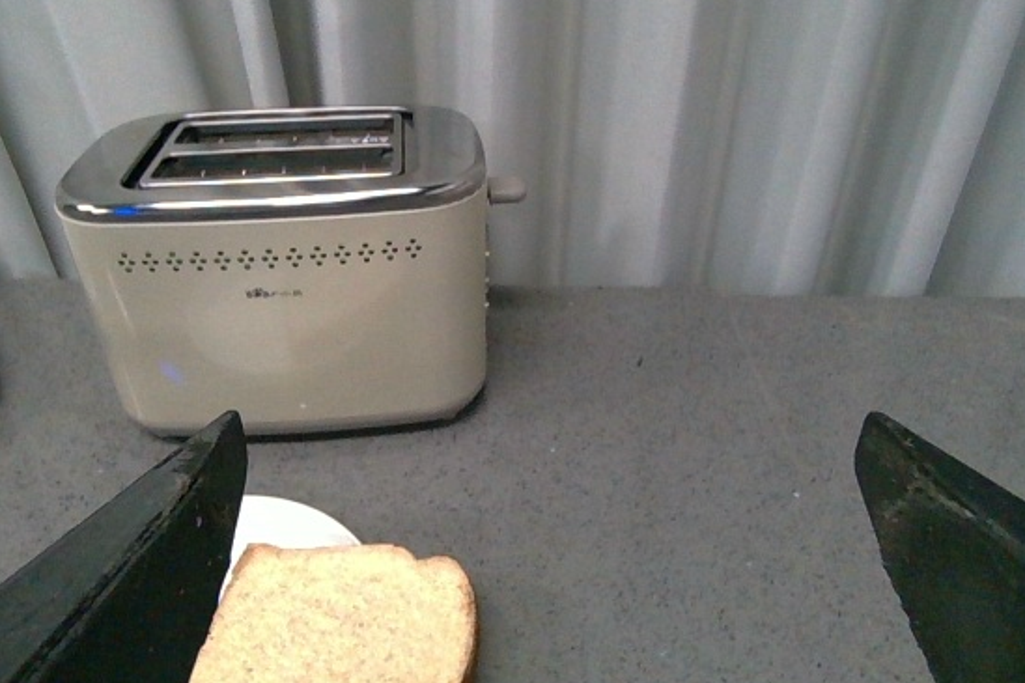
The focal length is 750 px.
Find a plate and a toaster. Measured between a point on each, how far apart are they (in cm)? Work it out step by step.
Plate: at (277, 521), depth ≈ 43.0 cm
Toaster: at (280, 264), depth ≈ 42.3 cm
Gap in the image plane ≈ 15.0 cm
Depth gap = 43.0 - 42.3 = 0.7 cm
Total distance = √(gap in the image plane² + depth gap²) = √(15.0² + 0.7²) = 15.0 cm
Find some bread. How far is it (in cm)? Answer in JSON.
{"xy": [368, 624], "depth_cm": 35.4}
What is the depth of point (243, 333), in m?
0.45
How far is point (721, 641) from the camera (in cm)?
37.5
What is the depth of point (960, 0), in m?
0.55
